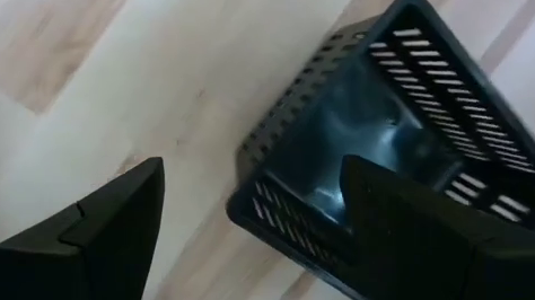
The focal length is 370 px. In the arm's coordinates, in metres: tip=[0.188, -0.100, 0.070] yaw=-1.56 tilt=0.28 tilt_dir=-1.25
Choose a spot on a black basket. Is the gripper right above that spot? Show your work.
Black basket: at (392, 100)
Spot straight below the gripper: (197, 107)
Offset right in the picture ≈ 0.112 m
Offset up in the picture ≈ -0.003 m
Picture right, in the arm's axes = (cos(yaw), sin(yaw)) = (cos(-1.56), sin(-1.56)) = (0.011, -1.000)
Picture up, in the arm's axes = (-sin(yaw), cos(yaw)) = (1.000, 0.011)
Move = offset right · picture right + offset up · picture up = 0.112 · (0.011, -1.000) + (-0.003) · (1.000, 0.011) = (-0.002, -0.112) m
Goal = tip + move = (0.188, -0.100) + (-0.002, -0.112) = (0.186, -0.212) m
Length of the move = √((-0.002)² + (-0.112)²) = 0.112 m
Lined up (within 0.02 m)? 0.112 ≥ 0.02, so no
